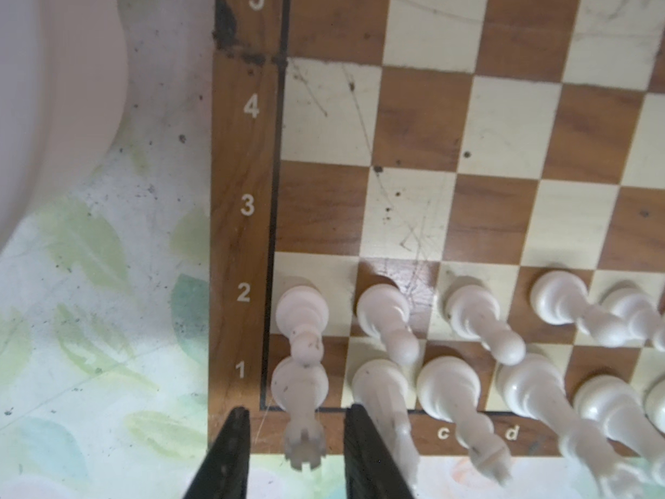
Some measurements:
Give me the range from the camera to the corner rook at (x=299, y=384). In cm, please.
Approx. 10.8 cm
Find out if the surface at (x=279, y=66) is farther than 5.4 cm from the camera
Yep
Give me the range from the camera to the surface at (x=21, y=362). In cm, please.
Approx. 12.3 cm
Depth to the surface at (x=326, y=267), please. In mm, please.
Approx. 111 mm
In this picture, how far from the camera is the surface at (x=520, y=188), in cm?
Approx. 11.3 cm
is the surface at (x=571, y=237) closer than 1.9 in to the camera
Nope
